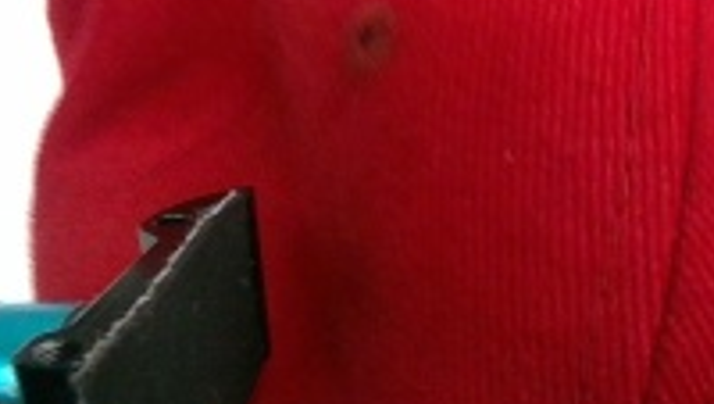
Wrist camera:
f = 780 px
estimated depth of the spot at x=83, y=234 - 10.2 centimetres
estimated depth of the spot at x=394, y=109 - 7.9 centimetres
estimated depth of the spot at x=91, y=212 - 10.2 centimetres
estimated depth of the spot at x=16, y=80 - 19.5 centimetres
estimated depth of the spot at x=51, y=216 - 10.6 centimetres
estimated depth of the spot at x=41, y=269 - 10.4 centimetres
